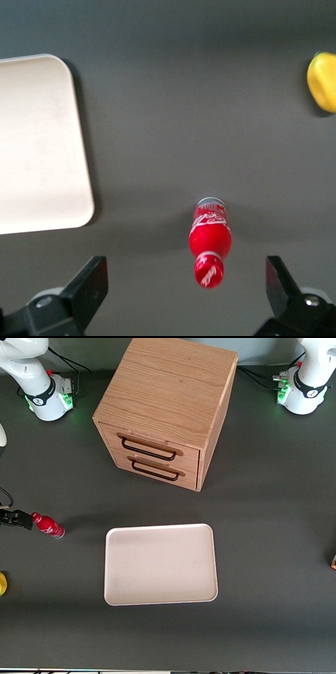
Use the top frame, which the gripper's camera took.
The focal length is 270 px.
Q: How far above or below the gripper's pointing line is the pale pinkish-white tray located at (22, 140) in the wrist camera image?
A: 6.3 centimeters up
Q: In which direction and by how much should the end effector translate sideways to align with the bottle located at (210, 241)?
A: 1.9 centimeters to the right
Q: how far left-right is the pale pinkish-white tray located at (22, 140) relative to the hand
A: 25.9 centimeters to the left
